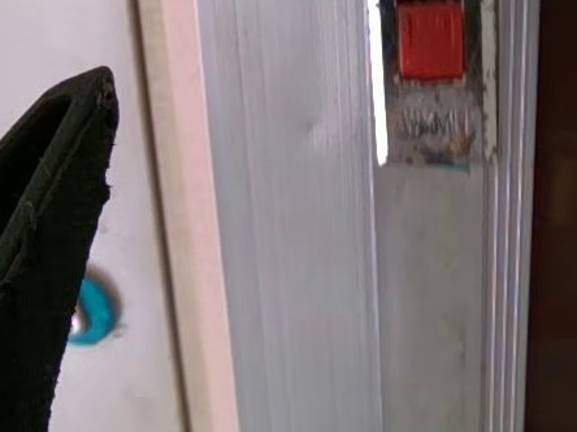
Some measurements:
Q: Measured from the camera, is the spot at pixel (x=302, y=420) farther than the spot at pixel (x=328, y=97)?
A: yes
Q: Estimate the distance between the camera and the spot at pixel (x=433, y=410).
A: It's about 203 millimeters away.
Q: In three-dimensional space, how far apart are the spot at pixel (x=251, y=4) and the spot at pixel (x=433, y=410)?
A: That's roughly 104 millimeters.
Q: Say the depth of the spot at pixel (x=303, y=177).
A: It's about 190 millimeters away.
Q: If I'm looking through this camera, how far away is the spot at pixel (x=321, y=222)?
A: That's 194 millimeters.
Q: Is the spot at pixel (x=251, y=4) further back in the scene than the spot at pixel (x=265, y=288)?
A: no
